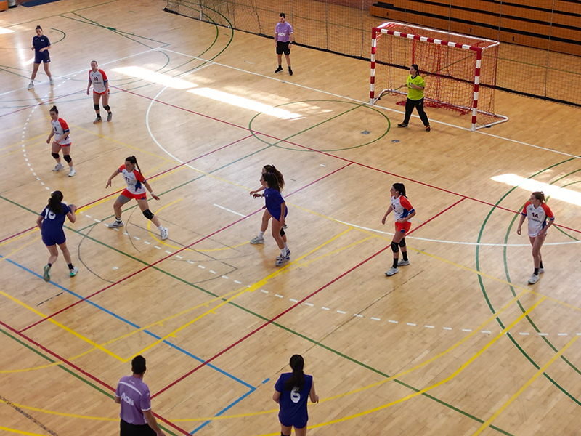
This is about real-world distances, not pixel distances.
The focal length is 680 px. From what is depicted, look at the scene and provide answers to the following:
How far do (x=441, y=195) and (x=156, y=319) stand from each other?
7.49 m

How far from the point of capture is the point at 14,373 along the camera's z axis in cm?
1138

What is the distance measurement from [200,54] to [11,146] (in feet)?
29.1

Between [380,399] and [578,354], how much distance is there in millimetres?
3509

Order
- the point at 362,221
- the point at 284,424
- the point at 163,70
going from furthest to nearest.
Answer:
1. the point at 163,70
2. the point at 362,221
3. the point at 284,424

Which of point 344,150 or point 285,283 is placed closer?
point 285,283

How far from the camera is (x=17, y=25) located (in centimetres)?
3014

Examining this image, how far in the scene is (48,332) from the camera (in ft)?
40.4

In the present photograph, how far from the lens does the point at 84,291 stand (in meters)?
13.4

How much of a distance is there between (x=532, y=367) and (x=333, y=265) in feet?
14.4

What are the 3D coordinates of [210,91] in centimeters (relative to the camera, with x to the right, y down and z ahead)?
(-264, -421, 2269)

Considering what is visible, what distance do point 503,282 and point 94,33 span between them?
858 inches

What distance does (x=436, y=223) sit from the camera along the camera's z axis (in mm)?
15133

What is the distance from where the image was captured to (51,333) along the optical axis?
40.2 ft

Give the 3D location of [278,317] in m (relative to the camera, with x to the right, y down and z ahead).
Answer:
(-0.22, 1.81, 12.46)

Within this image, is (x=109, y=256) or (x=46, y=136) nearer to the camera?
(x=109, y=256)

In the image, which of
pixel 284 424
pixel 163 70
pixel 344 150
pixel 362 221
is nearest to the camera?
pixel 284 424

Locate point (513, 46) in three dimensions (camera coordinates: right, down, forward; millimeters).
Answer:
(8677, -6646, 26516)

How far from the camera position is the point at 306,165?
17812 mm

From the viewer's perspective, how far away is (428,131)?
1956 centimetres

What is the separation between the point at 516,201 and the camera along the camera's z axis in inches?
629

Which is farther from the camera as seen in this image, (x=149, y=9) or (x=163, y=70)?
(x=149, y=9)

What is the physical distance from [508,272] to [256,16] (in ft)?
68.0
